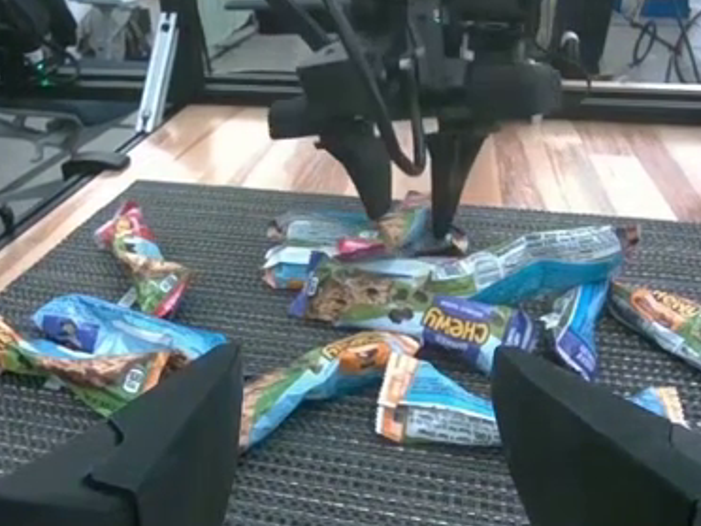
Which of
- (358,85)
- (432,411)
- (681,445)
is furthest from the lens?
(358,85)

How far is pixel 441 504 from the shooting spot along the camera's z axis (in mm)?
249

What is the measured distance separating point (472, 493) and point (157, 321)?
0.558 ft

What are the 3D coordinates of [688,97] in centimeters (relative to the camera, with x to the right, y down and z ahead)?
(38.0, -18.7, 71.5)

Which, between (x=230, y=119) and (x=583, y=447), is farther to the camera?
(x=230, y=119)

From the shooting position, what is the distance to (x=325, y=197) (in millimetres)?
517

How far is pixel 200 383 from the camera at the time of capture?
0.283ft

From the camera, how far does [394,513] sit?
24.5cm

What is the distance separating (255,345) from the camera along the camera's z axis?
1.107 ft

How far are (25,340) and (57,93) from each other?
2.042ft

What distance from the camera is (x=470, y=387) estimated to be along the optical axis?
302 millimetres

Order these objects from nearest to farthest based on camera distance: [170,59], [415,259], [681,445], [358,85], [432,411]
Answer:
[681,445]
[432,411]
[358,85]
[415,259]
[170,59]

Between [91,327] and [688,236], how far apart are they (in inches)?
16.28

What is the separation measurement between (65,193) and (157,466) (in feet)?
1.708

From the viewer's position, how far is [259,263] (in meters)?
0.418

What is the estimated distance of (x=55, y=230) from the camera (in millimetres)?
460

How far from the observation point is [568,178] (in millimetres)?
565

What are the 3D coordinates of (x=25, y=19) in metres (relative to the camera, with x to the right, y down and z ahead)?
(-0.404, -0.302, 0.732)

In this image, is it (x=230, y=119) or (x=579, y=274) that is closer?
(x=579, y=274)

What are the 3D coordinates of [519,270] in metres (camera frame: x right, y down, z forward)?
(0.087, 0.004, 0.328)

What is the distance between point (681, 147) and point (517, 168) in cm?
19.1

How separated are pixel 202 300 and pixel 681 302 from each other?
0.273 meters

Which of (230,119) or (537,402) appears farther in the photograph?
(230,119)
